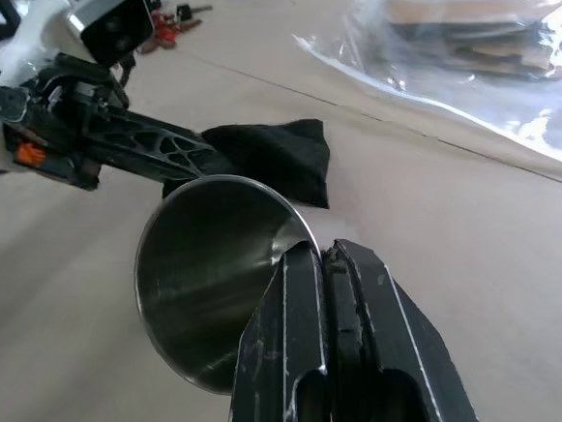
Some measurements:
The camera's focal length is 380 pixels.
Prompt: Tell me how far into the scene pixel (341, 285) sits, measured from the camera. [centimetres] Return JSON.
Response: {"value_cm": 7.4}

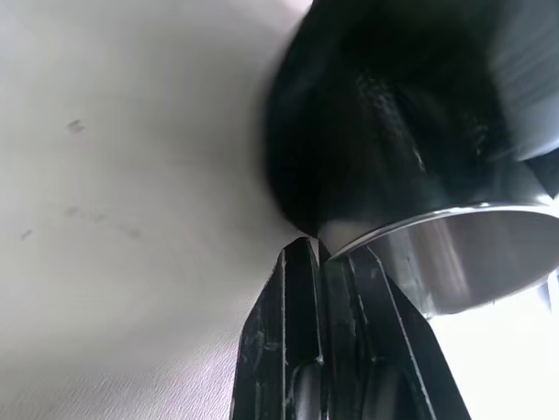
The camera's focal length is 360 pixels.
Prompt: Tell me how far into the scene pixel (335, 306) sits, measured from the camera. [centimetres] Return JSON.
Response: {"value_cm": 6.7}

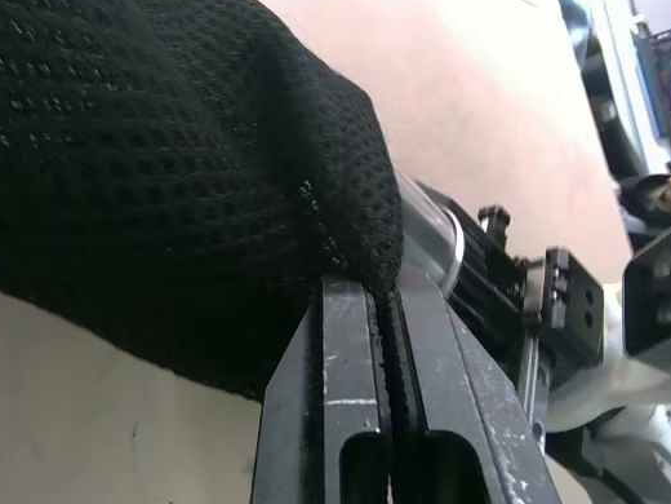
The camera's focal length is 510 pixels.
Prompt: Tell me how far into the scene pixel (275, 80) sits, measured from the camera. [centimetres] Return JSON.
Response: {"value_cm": 10.6}

